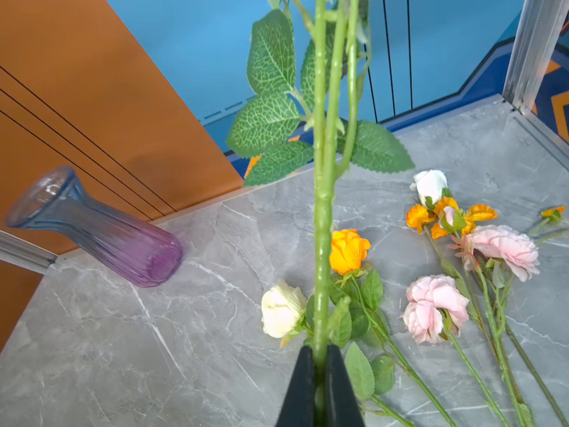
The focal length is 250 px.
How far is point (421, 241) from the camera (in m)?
0.37
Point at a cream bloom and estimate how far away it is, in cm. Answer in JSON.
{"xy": [282, 300], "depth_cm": 33.0}
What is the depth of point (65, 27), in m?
0.34
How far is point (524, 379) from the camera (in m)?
0.26
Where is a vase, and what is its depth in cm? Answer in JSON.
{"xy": [126, 243], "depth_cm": 42.3}
